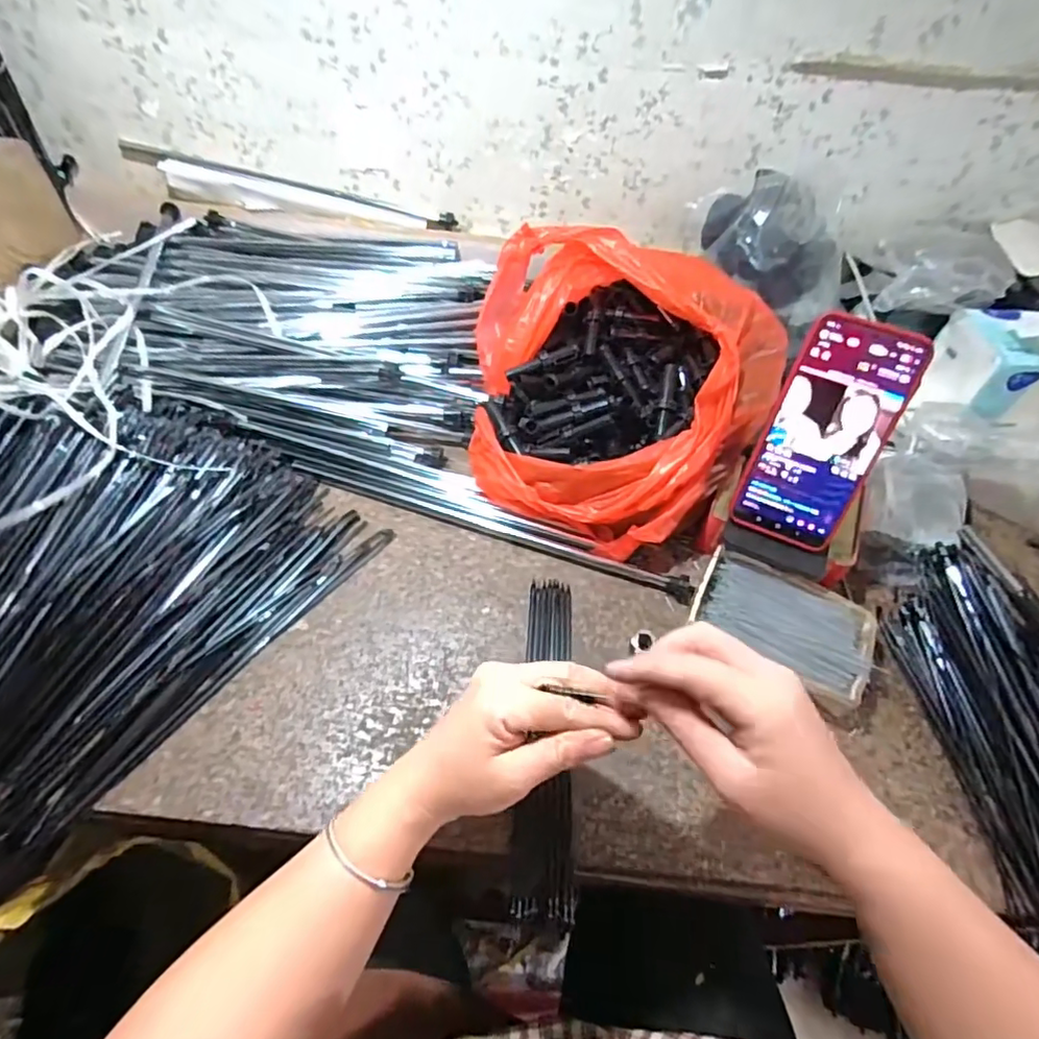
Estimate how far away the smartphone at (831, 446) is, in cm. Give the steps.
Edges: (883, 323), (778, 541)
Actual size across the view ≈ 17.6 cm
Size in the image = √((883 − 778)² + (541 − 323)²) = 242 px
Focal length ≈ 600 px
Depth = focal length × actual size / size in the image = 600 × 17.6 / 242 = 43.6 cm
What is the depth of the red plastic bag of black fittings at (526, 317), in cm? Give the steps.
Edges: (615, 229), (615, 561)
Actual size across the view ≈ 29.4 cm
Size in the image = 561 − 229 = 332 px
Depth = focal length × actual size / size in the image = 600 × 29.4 / 332 = 53.1 cm
